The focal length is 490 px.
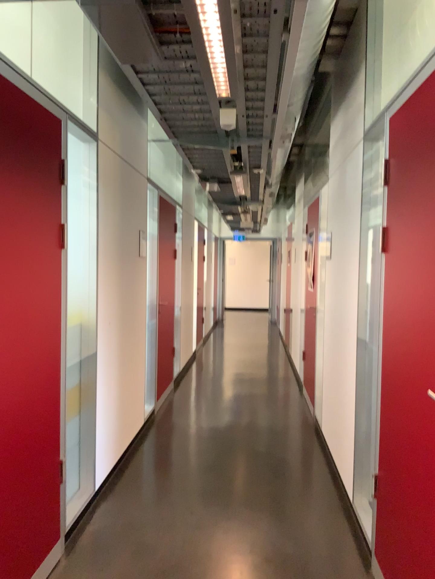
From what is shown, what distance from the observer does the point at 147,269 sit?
4.31m

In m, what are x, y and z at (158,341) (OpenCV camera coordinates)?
(-0.58, 0.52, 4.68)

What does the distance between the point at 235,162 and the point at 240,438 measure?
242cm

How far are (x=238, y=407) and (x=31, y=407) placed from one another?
120 inches

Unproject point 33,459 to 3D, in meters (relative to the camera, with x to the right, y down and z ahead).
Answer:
(-0.80, 0.75, 2.11)

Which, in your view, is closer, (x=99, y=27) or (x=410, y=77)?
(x=99, y=27)

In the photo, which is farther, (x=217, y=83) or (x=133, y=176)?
(x=133, y=176)

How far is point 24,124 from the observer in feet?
6.54

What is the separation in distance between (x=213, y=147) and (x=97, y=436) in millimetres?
2453

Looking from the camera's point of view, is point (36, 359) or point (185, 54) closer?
point (185, 54)

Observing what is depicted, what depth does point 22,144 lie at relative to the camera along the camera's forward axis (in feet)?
6.61

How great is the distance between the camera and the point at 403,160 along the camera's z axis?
1.91 m

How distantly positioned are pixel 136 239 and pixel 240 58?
6.69ft

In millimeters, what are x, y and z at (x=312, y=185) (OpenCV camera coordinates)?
(878, -955, 4527)

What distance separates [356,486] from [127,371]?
1.87m

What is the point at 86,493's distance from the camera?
8.84 feet

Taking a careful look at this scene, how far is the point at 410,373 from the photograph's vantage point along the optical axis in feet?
5.91

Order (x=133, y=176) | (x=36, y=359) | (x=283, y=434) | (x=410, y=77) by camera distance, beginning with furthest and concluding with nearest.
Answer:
(x=283, y=434)
(x=133, y=176)
(x=36, y=359)
(x=410, y=77)

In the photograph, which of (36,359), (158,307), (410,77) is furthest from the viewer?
(158,307)

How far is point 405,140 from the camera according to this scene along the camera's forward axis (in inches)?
74.7

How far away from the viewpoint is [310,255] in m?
4.69

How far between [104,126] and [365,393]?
198 cm

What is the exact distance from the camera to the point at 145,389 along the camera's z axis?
4.31 m
